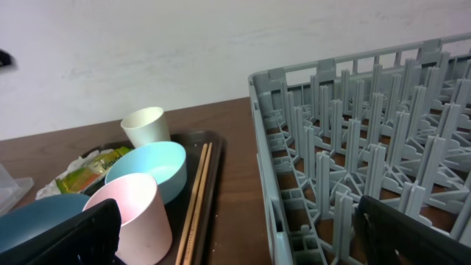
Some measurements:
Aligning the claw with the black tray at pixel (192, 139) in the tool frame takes 84 mm left and 142 mm down.
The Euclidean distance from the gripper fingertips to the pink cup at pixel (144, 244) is 175 mm.
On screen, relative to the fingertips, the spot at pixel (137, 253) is lower.
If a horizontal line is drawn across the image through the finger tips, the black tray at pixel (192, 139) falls above it.
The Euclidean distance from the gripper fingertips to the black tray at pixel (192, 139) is 393 mm.
